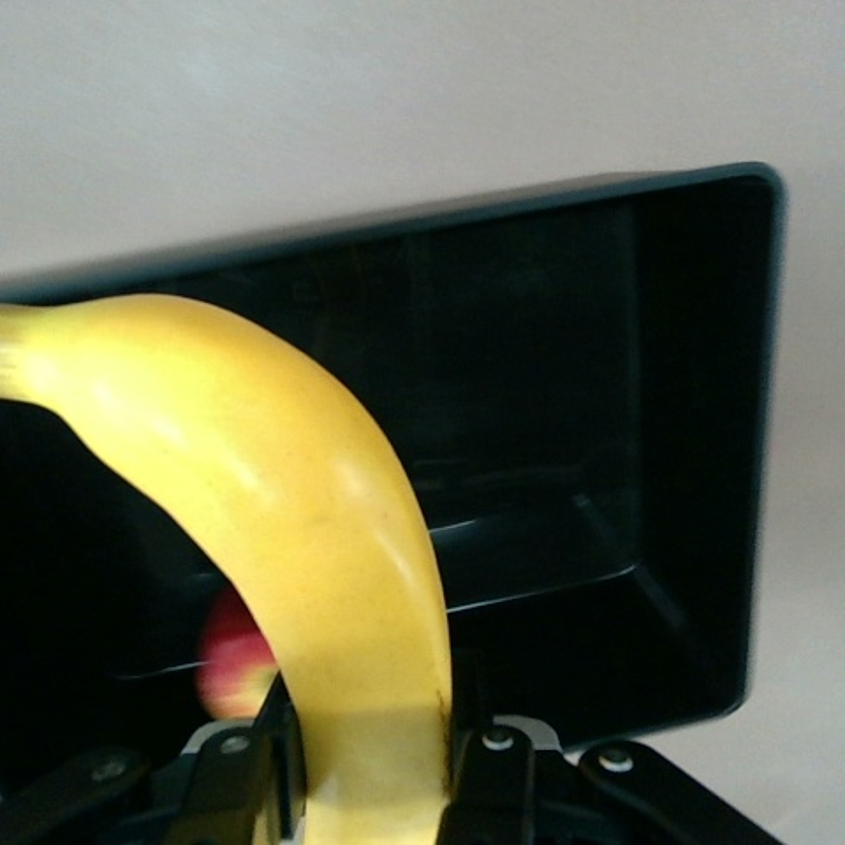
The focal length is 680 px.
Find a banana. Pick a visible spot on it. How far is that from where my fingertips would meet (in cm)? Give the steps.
Where the fingertips would meet: pixel (385, 688), depth ≈ 16.4 cm
Banana: pixel (301, 530), depth ≈ 10.5 cm
Forward = object depth - fingertip depth = 10.5 - 16.4 = -5.9 cm
Right of the fingertips ≈ -0.9 cm
Down from the fingertips ≈ -4.7 cm
Straight-line distance = √(forward² + right² + down²) = √((-5.9)² + (-0.9)² + (-4.7)²) = 7.6 cm
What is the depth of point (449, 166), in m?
0.291
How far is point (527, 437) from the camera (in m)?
0.350
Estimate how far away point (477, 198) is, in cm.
29.8
